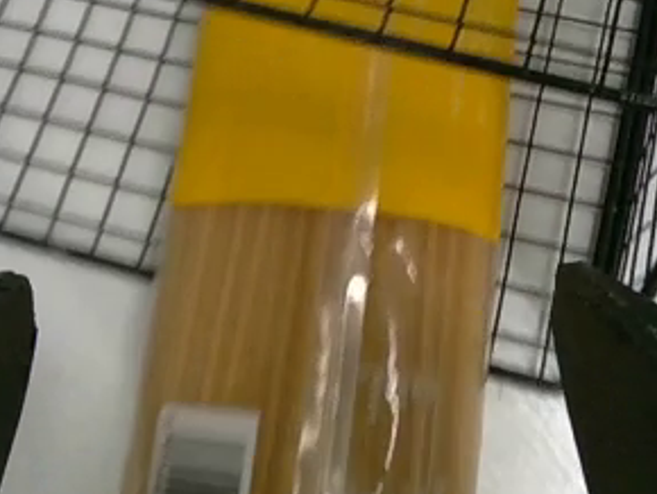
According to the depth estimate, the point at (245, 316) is 196 millimeters from the camera.
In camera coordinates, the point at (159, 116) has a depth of 243 millimeters.
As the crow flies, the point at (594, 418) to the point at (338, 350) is 71 millimeters.
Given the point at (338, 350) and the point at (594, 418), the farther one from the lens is the point at (338, 350).
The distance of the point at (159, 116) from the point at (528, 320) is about 111 millimeters.
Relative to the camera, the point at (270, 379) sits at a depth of 191 millimeters.
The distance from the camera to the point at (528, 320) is 226 millimeters.
